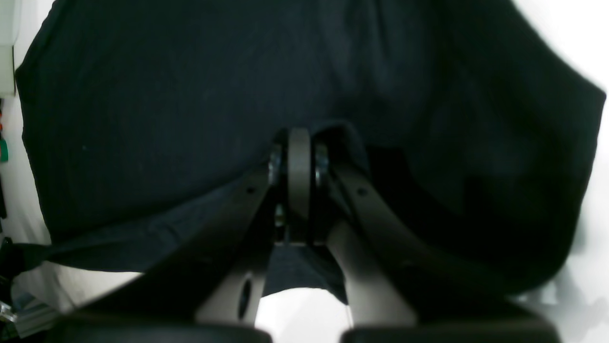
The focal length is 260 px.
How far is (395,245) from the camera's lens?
2.47 inches

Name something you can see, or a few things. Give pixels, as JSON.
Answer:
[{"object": "T-shirt", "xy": [189, 95]}]

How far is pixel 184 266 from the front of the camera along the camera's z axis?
5.7cm

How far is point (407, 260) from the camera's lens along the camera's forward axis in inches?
2.32

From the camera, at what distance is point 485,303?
49 mm
